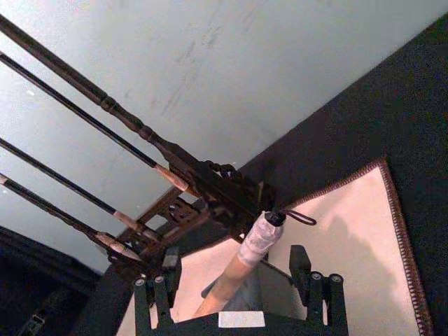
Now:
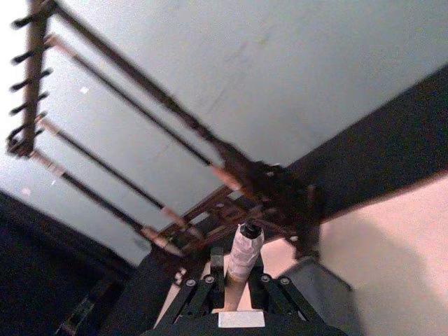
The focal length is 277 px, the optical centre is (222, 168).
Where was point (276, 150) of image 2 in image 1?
[233, 148]
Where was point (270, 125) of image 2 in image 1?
[225, 124]
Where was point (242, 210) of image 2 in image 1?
[194, 210]
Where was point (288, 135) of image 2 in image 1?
[242, 133]
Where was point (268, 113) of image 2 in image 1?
[222, 112]
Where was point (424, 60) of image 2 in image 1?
[362, 60]
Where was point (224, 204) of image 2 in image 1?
[175, 206]
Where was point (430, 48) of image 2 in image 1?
[365, 49]
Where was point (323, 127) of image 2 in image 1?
[275, 124]
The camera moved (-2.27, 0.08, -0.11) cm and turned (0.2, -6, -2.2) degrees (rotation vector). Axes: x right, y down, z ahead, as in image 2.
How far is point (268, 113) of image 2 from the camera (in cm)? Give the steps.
Same point in image 1: (222, 112)
Lens distortion: small
With the camera's turn undone = (222, 112) rotated by (-0.2, 6, 2.2) degrees = (253, 113)
Parallax in x = 253 - 268 = -15 px
Pixels from centre = 253 - 222 = 31 px
Depth = (focal length * move right - pixels from centre * move ahead) / parallax = (277 * (-2.27) - 31 * (-0.11)) / (-15) = (-628.79 - (-3.41)) / (-15) = -625.38 / (-15) = 41.7 cm
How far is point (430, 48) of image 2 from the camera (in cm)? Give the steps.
Same point in image 1: (365, 49)
Lens distortion: small
With the camera's turn undone = (365, 49) rotated by (-0.2, 6, 2.2) degrees = (409, 49)
Parallax in x = 409 - 430 = -21 px
Pixels from centre = 409 - 222 = 187 px
Depth = (focal length * move right - pixels from centre * move ahead) / parallax = (277 * (-2.27) - 187 * (-0.11)) / (-21) = (-628.79 - (-20.57)) / (-21) = -608.22 / (-21) = 29.0 cm
